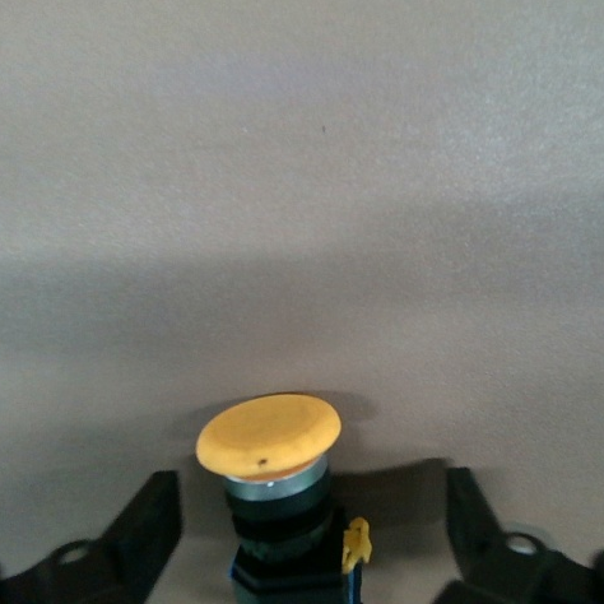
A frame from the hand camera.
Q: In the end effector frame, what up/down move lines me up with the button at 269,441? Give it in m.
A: 0.026 up
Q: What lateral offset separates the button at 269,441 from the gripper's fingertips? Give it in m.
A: 0.010 to the left
